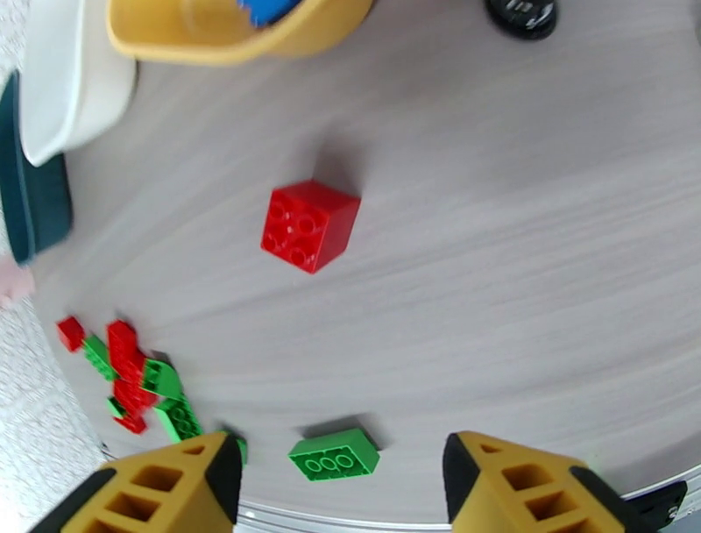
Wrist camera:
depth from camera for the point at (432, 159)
6.7 in.
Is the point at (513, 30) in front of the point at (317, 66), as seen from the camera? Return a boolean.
True
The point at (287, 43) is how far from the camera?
4.8 in.
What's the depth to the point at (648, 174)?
4.9 in.
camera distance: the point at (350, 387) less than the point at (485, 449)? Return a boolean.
False
